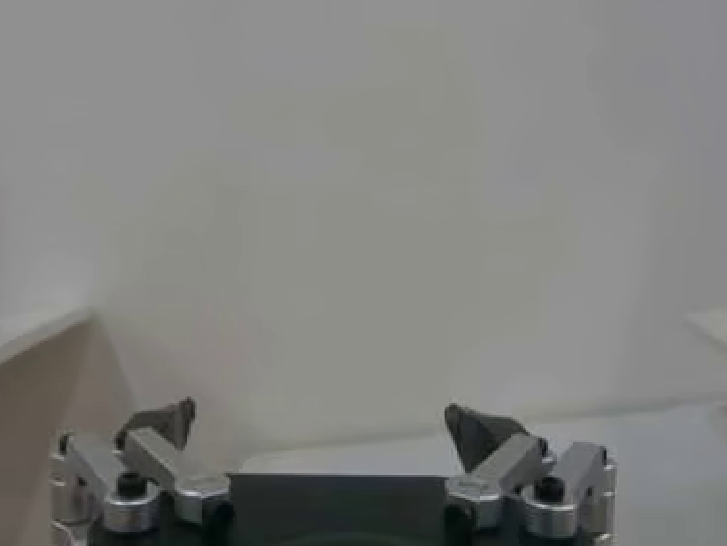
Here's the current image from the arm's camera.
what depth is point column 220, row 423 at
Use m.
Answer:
The depth is 0.752 m.
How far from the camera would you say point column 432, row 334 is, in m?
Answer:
That's 0.713 m.
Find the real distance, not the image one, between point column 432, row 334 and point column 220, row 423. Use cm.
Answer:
Estimated: 27.4 cm.
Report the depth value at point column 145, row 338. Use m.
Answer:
0.744 m from the camera.
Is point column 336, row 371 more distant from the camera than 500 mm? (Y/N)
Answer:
Y
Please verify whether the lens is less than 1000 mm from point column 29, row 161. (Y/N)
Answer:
Y
